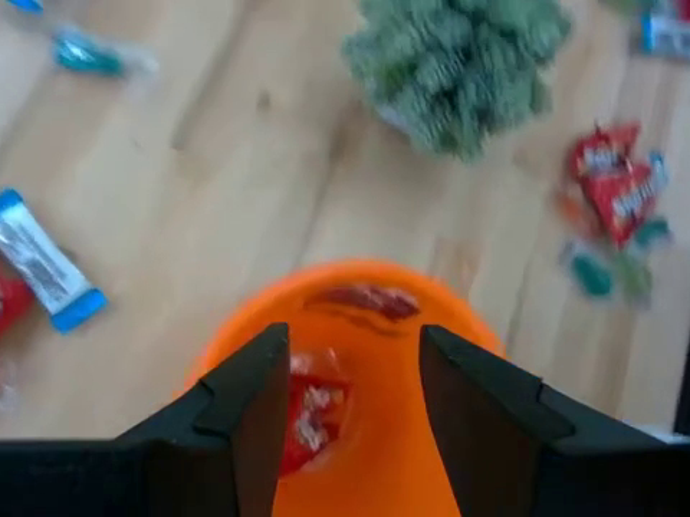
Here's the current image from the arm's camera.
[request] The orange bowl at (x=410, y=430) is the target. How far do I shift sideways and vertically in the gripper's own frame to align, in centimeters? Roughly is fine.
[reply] right: 5 cm, then down: 14 cm
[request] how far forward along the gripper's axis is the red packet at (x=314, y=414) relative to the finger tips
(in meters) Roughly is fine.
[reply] 0.17 m
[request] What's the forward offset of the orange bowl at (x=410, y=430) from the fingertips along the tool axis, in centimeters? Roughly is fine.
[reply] 14 cm
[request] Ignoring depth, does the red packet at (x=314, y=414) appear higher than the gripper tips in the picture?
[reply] no
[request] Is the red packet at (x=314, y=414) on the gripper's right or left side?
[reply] left
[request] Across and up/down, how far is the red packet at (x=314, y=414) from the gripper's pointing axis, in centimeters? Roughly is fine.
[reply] left: 1 cm, then down: 15 cm
